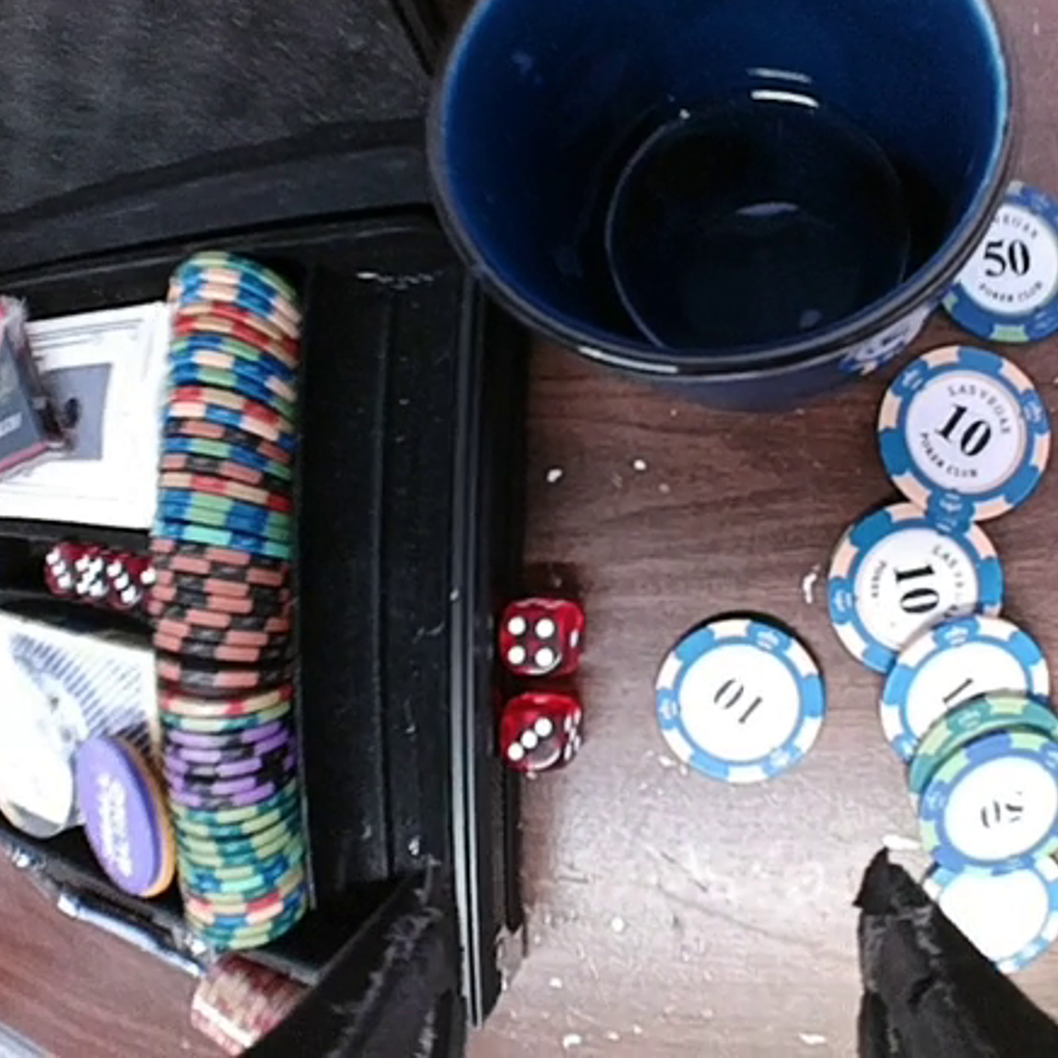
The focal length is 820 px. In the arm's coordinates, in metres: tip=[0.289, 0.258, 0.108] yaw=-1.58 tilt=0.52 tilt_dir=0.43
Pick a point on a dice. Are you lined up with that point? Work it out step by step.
Dice: at (543, 628)
Where the gripper would land: (753, 724)
Gap right in the image ≈ -0.046 m
Gap up in the image ≈ 0.024 m
Image right, in the arm's axes = (cos(yaw), sin(yaw)) = (cos(-1.58), sin(-1.58)) = (-0.009, -1.000)
Image up, in the arm's axes = (-sin(yaw), cos(yaw)) = (1.000, -0.009)
Move = gap right · image right + gap up · image up = -0.046 · (-0.009, -1.000) + 0.024 · (1.000, -0.009) = (0.024, 0.046) m
Goal = tip + move = (0.289, 0.258) + (0.024, 0.046) = (0.313, 0.304) m
Distance to move = √(0.024² + 0.046²) = 0.052 m
Lined up (within 0.02 m)? 0.052 ≥ 0.02, so no
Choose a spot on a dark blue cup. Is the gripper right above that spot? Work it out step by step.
Dark blue cup: at (720, 124)
Where the gripper would land: (753, 724)
Gap right in the image ≈ -0.001 m
Gap up in the image ≈ 0.139 m
Image right, in the arm's axes = (cos(yaw), sin(yaw)) = (cos(-1.58), sin(-1.58)) = (-0.009, -1.000)
Image up, in the arm's axes = (-sin(yaw), cos(yaw)) = (1.000, -0.009)
Move = gap right · image right + gap up · image up = -0.001 · (-0.009, -1.000) + 0.139 · (1.000, -0.009) = (0.139, 0.000) m
Goal = tip + move = (0.289, 0.258) + (0.139, 0.000) = (0.428, 0.258) m
Distance to move = √(0.139² + 0.000²) = 0.139 m
Lined up (within 0.02 m)? 0.139 ≥ 0.02, so no
